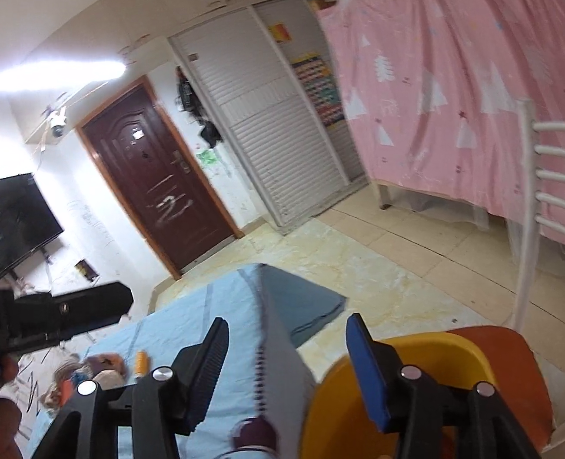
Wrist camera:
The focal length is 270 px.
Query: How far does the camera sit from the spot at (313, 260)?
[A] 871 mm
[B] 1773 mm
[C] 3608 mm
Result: B
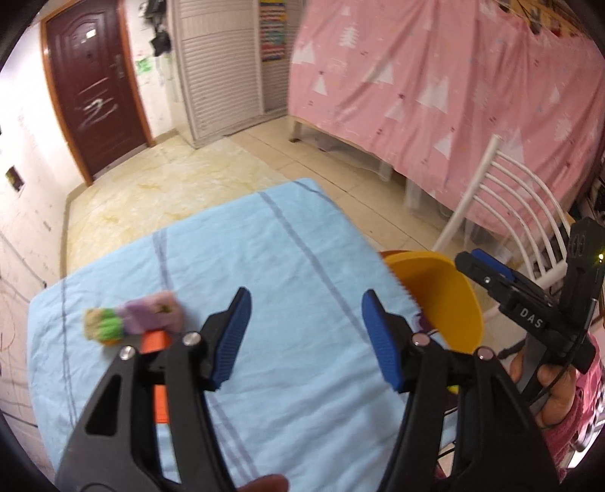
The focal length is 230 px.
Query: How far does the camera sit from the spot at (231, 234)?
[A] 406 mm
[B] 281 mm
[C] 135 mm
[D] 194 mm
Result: B
